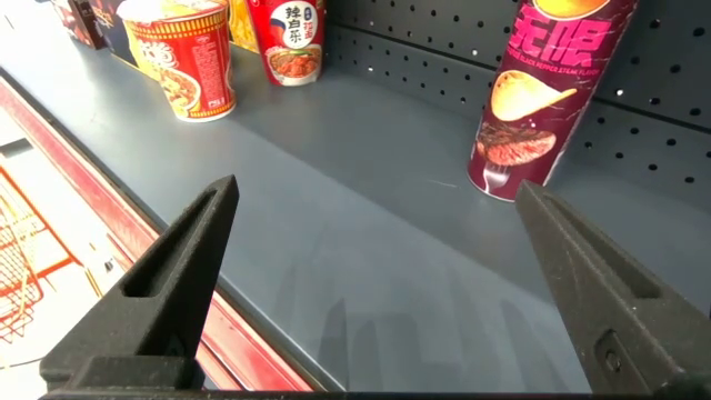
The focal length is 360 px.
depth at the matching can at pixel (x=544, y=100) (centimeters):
24.2
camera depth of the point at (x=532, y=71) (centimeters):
23.6
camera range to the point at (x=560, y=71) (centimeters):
22.6
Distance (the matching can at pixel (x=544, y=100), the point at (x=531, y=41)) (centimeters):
3.9
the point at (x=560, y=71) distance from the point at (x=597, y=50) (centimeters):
2.1
